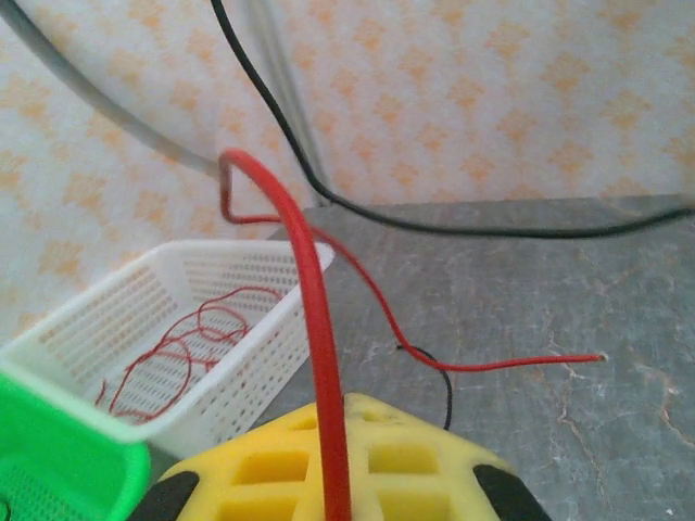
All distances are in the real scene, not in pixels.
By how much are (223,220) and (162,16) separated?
1.067 feet

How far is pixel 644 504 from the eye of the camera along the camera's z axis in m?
0.260

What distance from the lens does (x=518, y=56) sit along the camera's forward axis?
1.976 ft

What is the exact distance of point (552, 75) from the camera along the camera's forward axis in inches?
23.33

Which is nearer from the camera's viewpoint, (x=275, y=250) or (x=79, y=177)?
(x=275, y=250)

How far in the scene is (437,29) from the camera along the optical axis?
0.640m

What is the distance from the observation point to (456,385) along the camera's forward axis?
1.250 feet

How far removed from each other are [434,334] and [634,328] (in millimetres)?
179

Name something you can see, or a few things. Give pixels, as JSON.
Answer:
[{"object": "red cable", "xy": [315, 326]}]

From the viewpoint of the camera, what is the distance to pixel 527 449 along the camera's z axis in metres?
0.311

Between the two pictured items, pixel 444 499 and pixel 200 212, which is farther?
pixel 200 212

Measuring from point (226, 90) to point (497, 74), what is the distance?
44.7 centimetres

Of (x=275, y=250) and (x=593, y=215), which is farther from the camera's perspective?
(x=593, y=215)

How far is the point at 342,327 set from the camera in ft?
1.667

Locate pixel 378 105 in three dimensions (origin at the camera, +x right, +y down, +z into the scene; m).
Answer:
(0.065, -0.278, 0.761)

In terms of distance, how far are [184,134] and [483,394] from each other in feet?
1.918

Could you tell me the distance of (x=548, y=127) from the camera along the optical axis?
2.070 feet

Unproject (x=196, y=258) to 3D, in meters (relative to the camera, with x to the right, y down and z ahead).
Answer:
(-0.208, -0.004, 0.606)
